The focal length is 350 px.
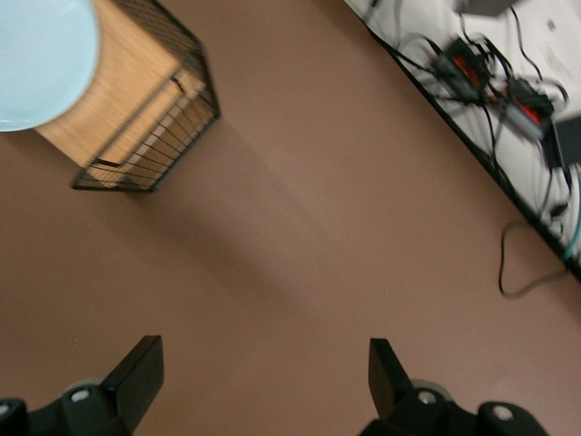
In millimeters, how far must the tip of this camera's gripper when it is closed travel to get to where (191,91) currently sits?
294

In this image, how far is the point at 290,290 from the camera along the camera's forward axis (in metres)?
0.558

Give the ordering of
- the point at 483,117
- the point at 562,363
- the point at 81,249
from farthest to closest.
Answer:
the point at 562,363 > the point at 483,117 > the point at 81,249

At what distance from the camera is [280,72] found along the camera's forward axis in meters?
0.533

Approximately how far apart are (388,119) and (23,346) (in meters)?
0.651

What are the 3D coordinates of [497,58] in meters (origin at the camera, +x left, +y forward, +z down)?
(-0.330, 0.562, -0.260)

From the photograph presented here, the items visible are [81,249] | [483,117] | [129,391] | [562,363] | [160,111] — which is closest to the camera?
[129,391]

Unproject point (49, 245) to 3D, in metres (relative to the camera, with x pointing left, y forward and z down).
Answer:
(0.355, 0.508, 0.038)

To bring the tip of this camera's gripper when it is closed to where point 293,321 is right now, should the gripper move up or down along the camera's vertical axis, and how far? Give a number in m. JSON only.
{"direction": "down", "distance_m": 0.103}

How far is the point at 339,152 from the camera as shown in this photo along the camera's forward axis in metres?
0.553

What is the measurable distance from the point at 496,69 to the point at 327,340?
0.516 meters

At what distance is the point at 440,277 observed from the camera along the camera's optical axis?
589mm

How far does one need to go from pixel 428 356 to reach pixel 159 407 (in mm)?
446

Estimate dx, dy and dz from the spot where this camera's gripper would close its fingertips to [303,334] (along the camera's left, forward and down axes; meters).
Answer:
(-0.028, 0.401, 0.126)

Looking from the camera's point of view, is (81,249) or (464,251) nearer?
(81,249)

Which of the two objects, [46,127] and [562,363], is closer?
[46,127]

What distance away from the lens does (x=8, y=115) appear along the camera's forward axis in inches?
13.29

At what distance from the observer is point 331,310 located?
569 millimetres

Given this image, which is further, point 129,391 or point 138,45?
point 138,45

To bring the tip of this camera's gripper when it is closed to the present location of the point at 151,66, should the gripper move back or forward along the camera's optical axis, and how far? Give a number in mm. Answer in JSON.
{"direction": "forward", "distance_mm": 199}

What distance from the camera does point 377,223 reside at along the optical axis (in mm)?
569

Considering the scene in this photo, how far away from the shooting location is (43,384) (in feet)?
1.702

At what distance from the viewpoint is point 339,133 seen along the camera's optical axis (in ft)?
1.808

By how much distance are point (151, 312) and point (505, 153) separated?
627mm

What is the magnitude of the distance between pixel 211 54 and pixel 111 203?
267 millimetres

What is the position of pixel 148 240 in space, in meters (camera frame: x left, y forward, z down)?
(0.217, 0.526, 0.031)

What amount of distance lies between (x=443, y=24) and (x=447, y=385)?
23.56 inches
